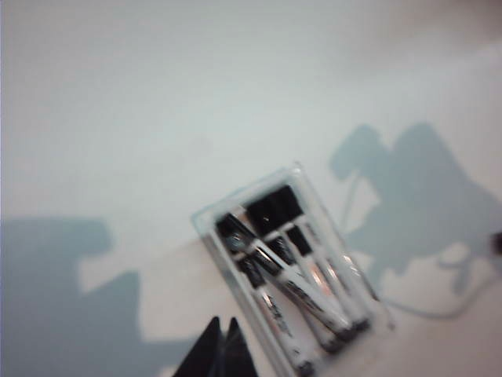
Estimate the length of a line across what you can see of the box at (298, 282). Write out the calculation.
Real span ≈ 15.8 cm
Endpoints: (245, 187), (336, 350)
Apparent span = √((336 - 245)² + (350 - 187)²) = 187 px
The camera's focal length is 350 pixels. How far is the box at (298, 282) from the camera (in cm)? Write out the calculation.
Depth = focal length × real span / apparent span = 350 × 15.8 / 187 = 29.6 cm
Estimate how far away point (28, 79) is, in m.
0.29
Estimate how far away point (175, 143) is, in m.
0.32
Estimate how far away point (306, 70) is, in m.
0.39
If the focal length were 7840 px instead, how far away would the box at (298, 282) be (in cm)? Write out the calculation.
Depth = focal length × real span / apparent span = 7840 × 15.8 / 187 = 662.4 cm
